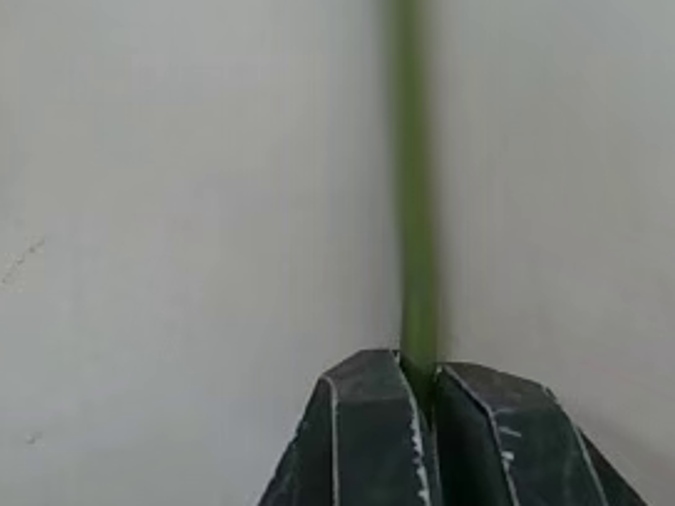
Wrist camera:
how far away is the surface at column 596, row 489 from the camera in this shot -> 6.9 cm
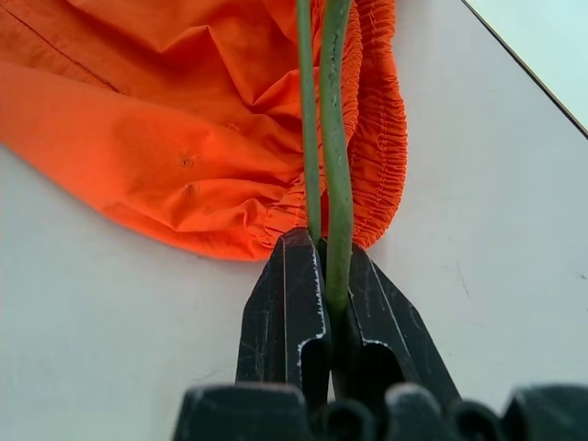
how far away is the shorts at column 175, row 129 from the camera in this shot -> 12.5 cm
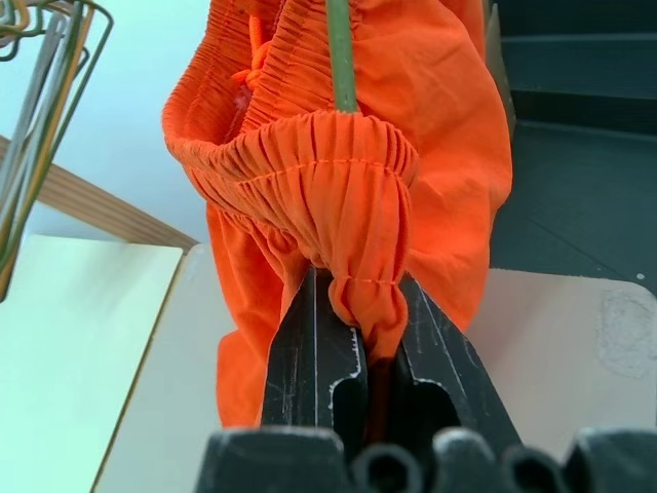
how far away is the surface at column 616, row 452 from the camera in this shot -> 4.4 cm
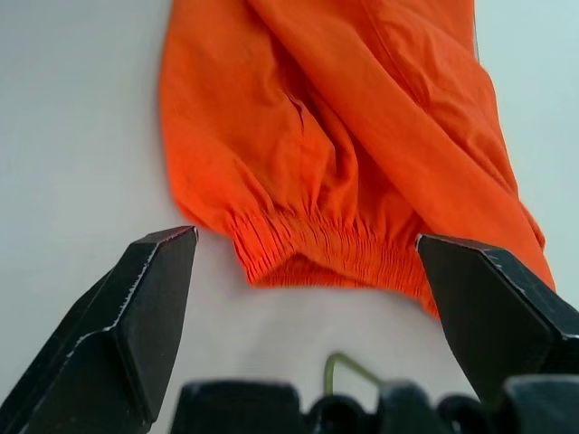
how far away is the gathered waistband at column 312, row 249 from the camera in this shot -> 17.2 cm
